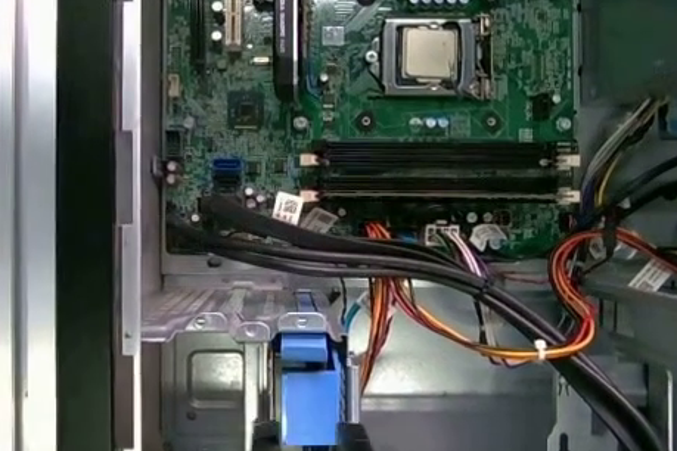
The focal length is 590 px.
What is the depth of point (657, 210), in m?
0.356
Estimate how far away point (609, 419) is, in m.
0.252
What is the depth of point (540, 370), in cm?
36.3
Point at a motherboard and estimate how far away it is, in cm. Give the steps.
Pixel: (372, 9)
Edge pixels: (165, 56), (574, 56)
Size in pixels = 574 − 165 = 409 px
Actual size ≈ 24.5 cm
Distance = focal length × actual size / size in pixels = 590 × 24.5 / 409 = 35.3 cm
